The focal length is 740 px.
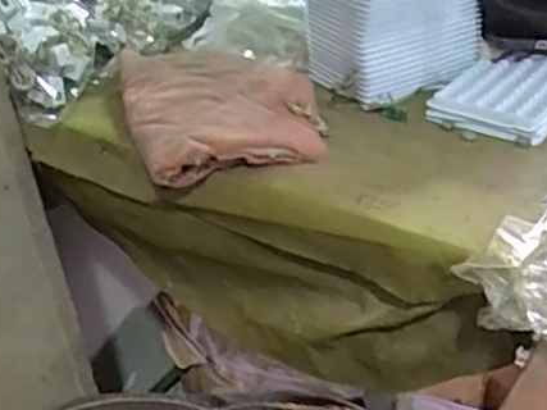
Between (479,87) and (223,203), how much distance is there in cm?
23.6

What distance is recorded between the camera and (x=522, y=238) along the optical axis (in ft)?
1.55

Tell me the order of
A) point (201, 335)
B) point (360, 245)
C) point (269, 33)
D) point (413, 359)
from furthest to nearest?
point (201, 335) → point (269, 33) → point (413, 359) → point (360, 245)

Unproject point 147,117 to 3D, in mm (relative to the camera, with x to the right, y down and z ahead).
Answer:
(-100, -70, 589)

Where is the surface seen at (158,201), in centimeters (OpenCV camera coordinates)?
(-9.3, -0.3, 59.8)

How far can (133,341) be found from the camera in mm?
1182

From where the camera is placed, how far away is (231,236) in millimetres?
588

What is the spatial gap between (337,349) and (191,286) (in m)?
0.16

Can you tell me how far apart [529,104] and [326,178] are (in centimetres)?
18.0

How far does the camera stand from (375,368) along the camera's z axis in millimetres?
577

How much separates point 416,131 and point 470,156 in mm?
53

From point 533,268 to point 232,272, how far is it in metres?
0.24

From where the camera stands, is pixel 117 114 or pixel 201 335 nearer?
pixel 117 114

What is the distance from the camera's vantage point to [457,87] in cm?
62.6

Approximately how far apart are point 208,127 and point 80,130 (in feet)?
0.49

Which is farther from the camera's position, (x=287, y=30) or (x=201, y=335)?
(x=201, y=335)

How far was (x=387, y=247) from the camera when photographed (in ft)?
1.60

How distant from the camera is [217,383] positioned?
1045mm

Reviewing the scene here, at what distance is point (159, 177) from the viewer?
1.767ft

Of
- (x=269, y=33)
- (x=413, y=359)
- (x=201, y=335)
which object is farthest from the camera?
(x=201, y=335)

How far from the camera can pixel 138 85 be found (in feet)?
2.09

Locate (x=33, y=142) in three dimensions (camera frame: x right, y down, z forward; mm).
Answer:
(-215, -56, 659)

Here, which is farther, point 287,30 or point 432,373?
point 287,30
